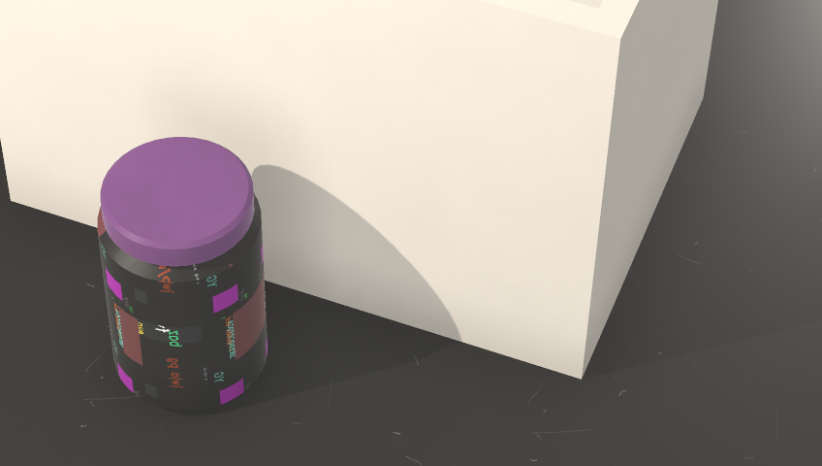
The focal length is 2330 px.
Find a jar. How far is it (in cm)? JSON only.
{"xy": [183, 273], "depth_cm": 100.3}
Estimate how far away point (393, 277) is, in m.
1.093
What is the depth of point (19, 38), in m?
1.070
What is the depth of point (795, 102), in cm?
121.8
